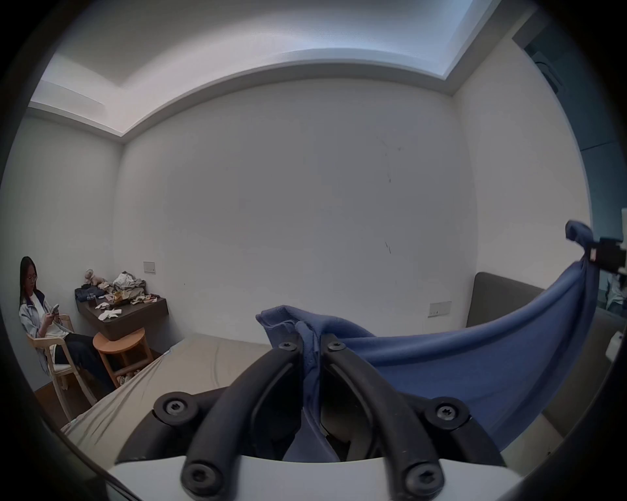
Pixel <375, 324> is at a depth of 102 centimeters.
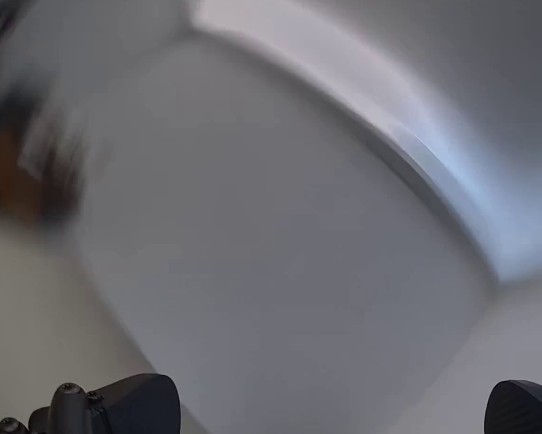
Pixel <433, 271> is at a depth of 143 centimeters.
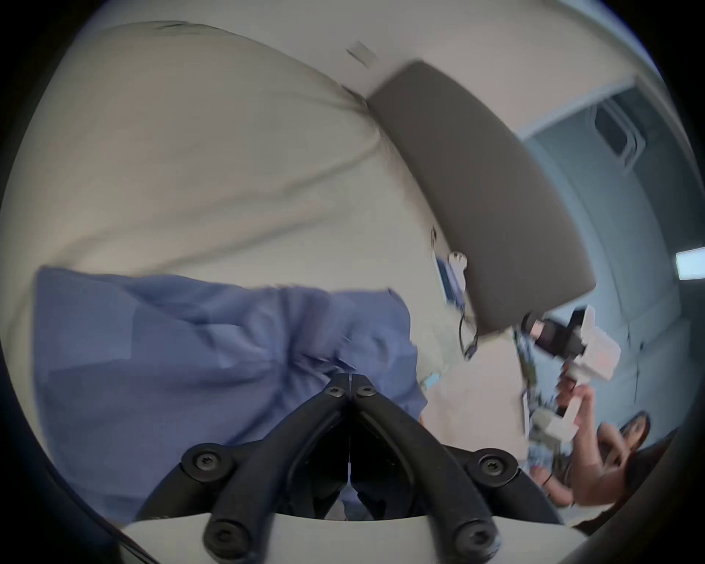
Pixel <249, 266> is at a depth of 18 centimeters.
